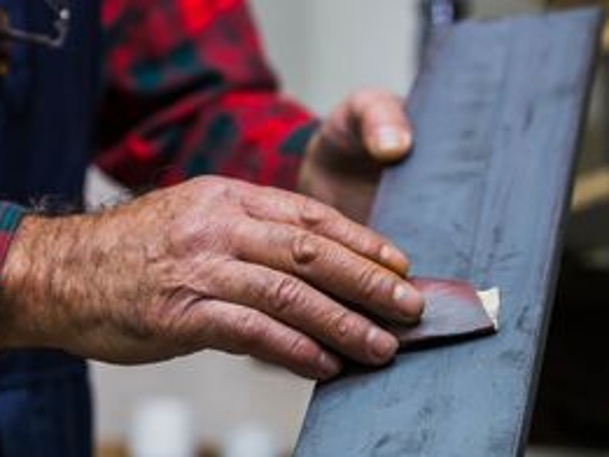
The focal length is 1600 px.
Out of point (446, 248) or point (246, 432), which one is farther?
point (246, 432)

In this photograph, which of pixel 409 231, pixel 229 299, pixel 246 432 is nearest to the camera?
pixel 229 299

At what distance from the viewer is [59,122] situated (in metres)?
1.17

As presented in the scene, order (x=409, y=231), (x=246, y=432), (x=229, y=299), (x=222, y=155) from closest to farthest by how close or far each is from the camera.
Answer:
(x=229, y=299) < (x=409, y=231) < (x=222, y=155) < (x=246, y=432)

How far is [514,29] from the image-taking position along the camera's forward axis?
1106 millimetres

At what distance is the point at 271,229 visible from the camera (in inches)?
31.7

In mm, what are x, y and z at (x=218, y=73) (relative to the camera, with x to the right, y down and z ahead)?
(-72, -130, 1338)

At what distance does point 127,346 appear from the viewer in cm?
83

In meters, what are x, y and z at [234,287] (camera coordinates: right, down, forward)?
(-0.03, 0.03, 0.80)

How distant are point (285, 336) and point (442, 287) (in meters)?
0.10

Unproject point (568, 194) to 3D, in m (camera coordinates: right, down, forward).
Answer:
(0.15, -0.02, 0.94)

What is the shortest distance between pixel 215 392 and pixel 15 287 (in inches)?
75.9

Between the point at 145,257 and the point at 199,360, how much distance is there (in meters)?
1.94

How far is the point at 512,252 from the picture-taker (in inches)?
35.6

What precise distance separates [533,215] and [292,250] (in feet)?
0.61

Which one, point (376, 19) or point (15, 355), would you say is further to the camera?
point (376, 19)

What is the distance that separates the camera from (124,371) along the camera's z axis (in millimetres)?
2648

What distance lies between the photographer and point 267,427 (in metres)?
2.69

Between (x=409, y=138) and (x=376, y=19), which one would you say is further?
(x=376, y=19)

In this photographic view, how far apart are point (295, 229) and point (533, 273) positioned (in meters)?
0.15

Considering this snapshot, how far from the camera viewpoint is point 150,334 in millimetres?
815

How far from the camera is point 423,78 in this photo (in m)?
1.11

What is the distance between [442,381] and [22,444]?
1.27 ft
